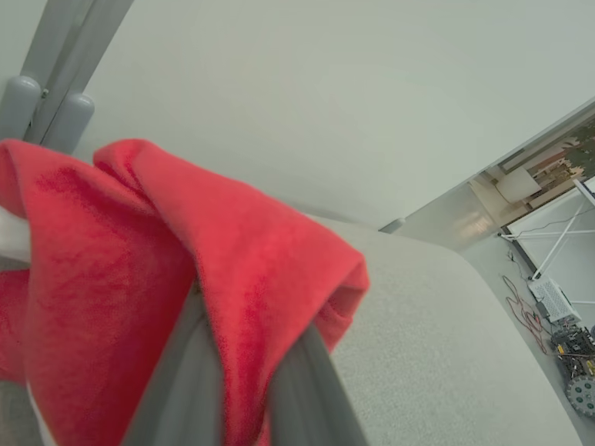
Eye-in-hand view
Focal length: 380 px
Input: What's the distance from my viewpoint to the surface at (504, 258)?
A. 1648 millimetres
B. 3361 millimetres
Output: B
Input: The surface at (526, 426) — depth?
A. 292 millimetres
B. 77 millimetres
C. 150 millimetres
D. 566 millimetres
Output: D
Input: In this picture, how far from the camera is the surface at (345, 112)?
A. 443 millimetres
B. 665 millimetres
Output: B
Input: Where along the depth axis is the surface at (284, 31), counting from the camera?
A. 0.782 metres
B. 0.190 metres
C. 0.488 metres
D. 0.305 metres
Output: C
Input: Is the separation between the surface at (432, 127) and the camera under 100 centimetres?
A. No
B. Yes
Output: B
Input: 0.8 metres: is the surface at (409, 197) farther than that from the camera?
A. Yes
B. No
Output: A
